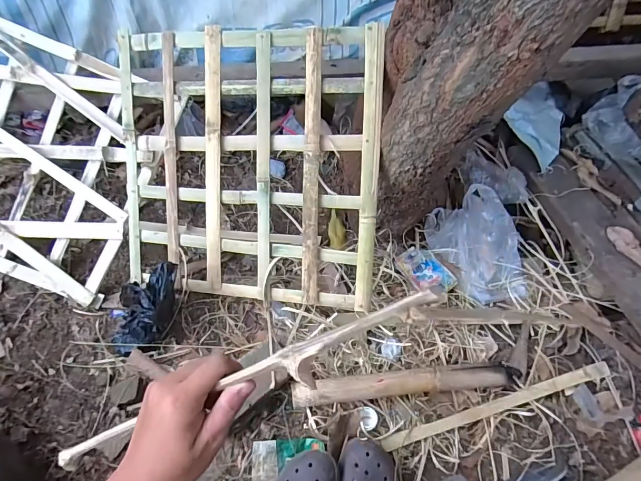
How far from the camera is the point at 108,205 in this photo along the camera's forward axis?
2.706ft

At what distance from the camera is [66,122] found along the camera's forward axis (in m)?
1.077

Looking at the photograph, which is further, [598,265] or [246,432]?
[598,265]

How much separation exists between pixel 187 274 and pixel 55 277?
0.273 m

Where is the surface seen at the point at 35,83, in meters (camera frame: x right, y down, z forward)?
(-0.629, -0.346, 0.837)

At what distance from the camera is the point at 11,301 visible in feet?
2.603

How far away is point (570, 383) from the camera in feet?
2.466

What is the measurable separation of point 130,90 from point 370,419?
81.4 cm

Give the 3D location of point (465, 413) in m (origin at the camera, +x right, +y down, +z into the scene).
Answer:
(0.280, 0.335, 0.733)

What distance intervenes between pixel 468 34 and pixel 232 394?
0.483m

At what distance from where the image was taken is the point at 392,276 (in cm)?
87.5

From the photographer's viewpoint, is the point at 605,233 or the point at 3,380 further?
the point at 605,233

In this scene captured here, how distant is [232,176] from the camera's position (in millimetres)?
1009

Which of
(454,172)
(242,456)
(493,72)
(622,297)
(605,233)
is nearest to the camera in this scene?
(493,72)

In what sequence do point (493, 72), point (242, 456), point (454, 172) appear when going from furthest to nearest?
point (454, 172) > point (242, 456) > point (493, 72)

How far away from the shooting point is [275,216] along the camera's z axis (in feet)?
3.104

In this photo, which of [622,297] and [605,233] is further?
[605,233]

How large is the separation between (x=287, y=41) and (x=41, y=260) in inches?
27.07

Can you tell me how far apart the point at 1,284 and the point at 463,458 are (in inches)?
39.50

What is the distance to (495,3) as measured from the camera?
43.6 centimetres

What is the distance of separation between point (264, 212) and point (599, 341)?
752 mm

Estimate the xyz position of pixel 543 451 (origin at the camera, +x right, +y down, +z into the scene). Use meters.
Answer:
(0.415, 0.394, 0.707)

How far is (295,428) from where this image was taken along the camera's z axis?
711 mm
